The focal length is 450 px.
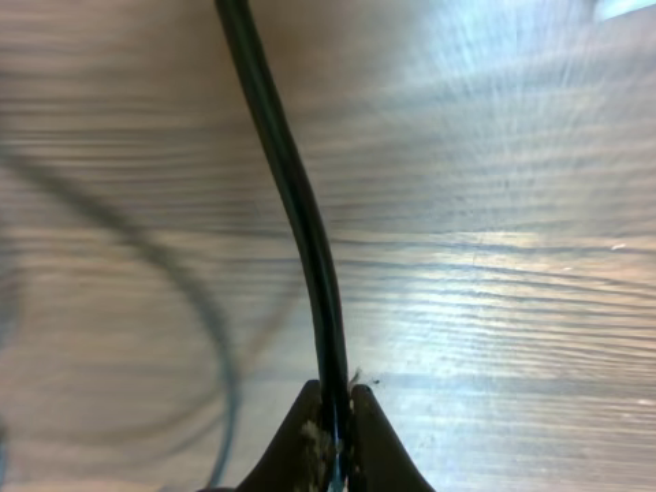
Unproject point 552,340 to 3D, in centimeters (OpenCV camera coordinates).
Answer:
(9.9, 4.2, 19.0)

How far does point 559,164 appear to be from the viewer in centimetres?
15.6

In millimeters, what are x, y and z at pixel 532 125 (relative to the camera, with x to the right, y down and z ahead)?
(71, -42, 151)

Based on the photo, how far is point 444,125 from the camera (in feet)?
0.506

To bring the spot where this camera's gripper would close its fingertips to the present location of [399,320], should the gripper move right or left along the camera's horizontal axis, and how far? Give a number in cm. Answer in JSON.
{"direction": "right", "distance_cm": 2.9}

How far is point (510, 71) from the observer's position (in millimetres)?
144

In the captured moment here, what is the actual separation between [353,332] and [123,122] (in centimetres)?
12.5

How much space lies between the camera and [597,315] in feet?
0.599

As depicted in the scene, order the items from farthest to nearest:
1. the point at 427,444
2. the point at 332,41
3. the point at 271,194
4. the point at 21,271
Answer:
the point at 427,444 > the point at 21,271 > the point at 271,194 > the point at 332,41

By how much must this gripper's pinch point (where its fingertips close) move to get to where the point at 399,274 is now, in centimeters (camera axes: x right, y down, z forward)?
(2.7, -2.2, 8.7)

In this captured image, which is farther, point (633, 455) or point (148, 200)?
point (633, 455)

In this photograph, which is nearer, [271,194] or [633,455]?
[271,194]

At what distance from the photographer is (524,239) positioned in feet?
0.559

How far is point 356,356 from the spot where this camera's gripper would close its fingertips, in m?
0.110

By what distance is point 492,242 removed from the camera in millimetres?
172

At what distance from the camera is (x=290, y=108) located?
0.515 feet

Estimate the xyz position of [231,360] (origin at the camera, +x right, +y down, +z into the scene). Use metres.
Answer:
(-0.046, 0.054, 0.212)

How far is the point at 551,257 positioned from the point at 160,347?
0.178m

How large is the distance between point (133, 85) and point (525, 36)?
0.440 feet

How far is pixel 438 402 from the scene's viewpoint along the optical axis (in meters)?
0.212

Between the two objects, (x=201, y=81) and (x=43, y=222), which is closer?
(x=201, y=81)

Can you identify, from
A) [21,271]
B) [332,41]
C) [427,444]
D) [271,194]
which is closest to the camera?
[332,41]

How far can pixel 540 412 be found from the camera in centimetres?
20.9

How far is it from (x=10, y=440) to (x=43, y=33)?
0.225 m

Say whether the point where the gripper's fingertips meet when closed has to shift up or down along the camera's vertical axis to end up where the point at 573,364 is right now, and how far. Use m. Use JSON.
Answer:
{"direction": "down", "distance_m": 0.019}

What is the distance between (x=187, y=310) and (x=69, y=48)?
0.111m
